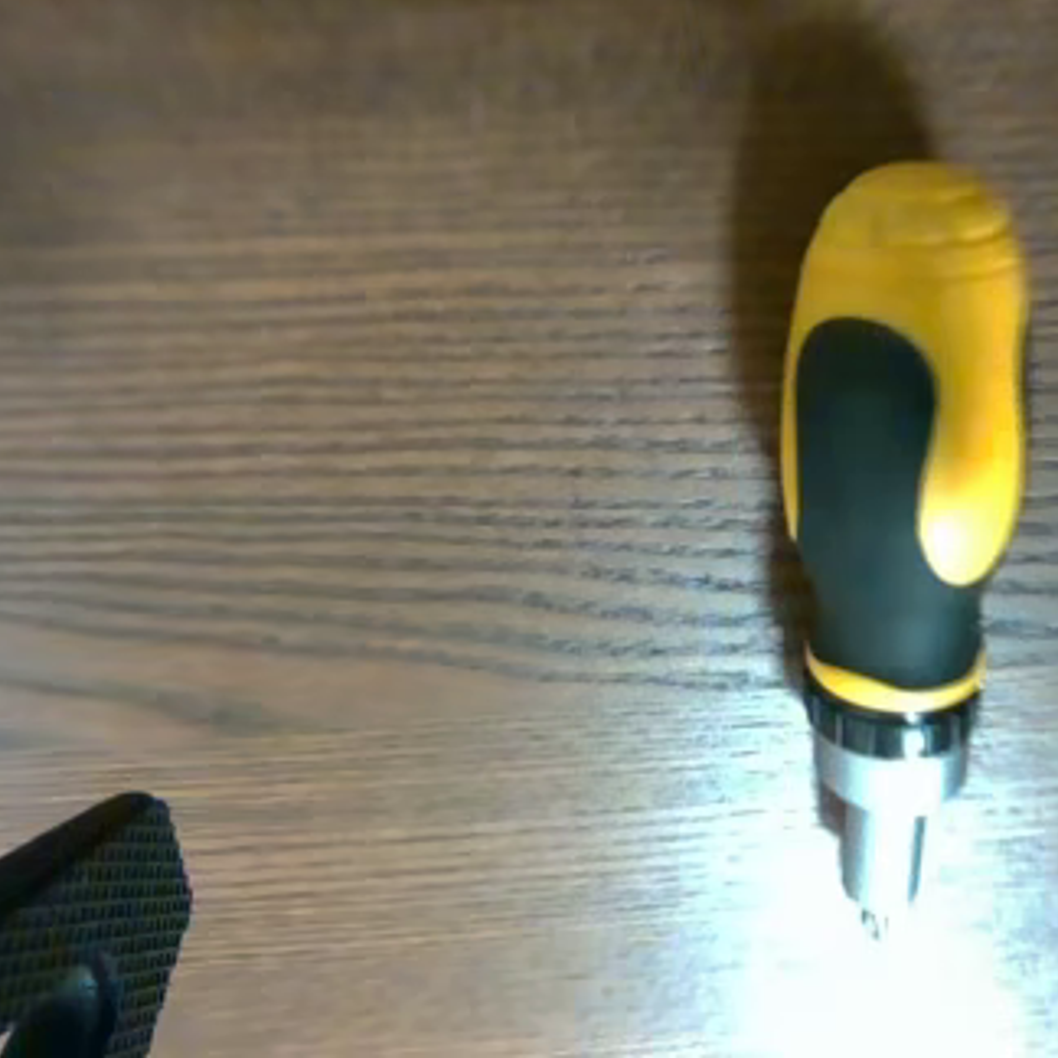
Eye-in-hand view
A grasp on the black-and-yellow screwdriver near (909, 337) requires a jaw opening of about 2.5 cm.
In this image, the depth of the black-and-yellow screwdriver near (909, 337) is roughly 11.6 cm.
